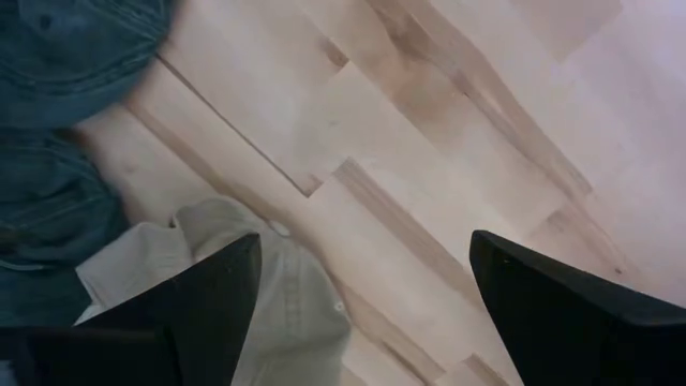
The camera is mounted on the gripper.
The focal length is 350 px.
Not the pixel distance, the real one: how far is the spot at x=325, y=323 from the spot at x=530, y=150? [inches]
7.8
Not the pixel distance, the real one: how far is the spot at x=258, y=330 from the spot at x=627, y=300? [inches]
10.7
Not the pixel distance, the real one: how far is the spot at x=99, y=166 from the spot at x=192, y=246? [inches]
3.9
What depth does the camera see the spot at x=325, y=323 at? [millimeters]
282
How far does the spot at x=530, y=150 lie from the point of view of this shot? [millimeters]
229
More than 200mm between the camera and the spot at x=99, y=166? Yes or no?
yes
